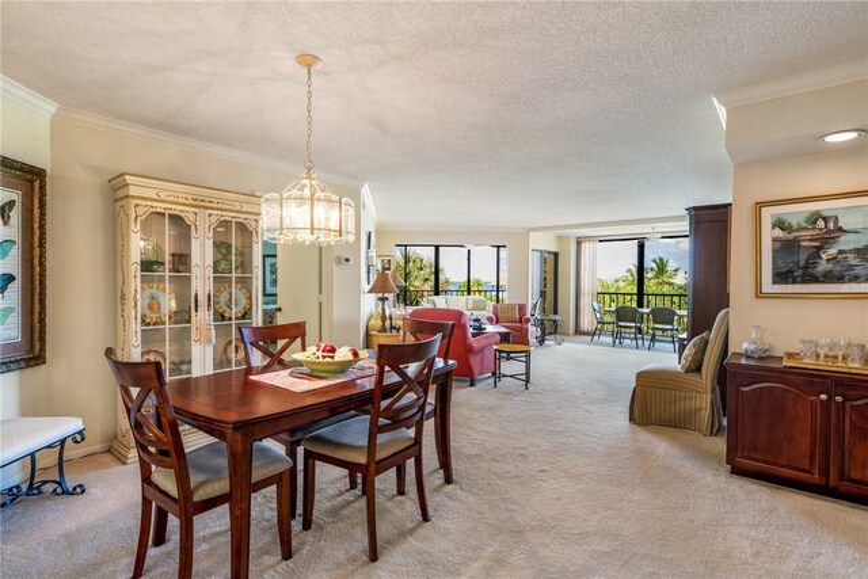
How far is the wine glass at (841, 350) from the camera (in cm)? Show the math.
Edges: (840, 337), (840, 363)
Physical span ~ 15.7 cm
Span in the image = 363 - 337 = 26 px
Focal length ~ 430 px
Distance = focal length * physical span / span in the image = 430 * 15.7 / 26 = 259.7 cm
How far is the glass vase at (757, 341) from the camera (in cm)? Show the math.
Edges: (755, 325), (755, 358)
Physical span ~ 22.1 cm
Span in the image = 358 - 325 = 33 px
Distance = focal length * physical span / span in the image = 430 * 22.1 / 33 = 288.0 cm
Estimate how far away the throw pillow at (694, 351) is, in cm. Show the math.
Edges: (706, 331), (692, 372)
Physical span ~ 37.9 cm
Span in the image = sqrt((706 - 692)**2 + (372 - 331)**2) = 43 px
Distance = focal length * physical span / span in the image = 430 * 37.9 / 43 = 379.0 cm
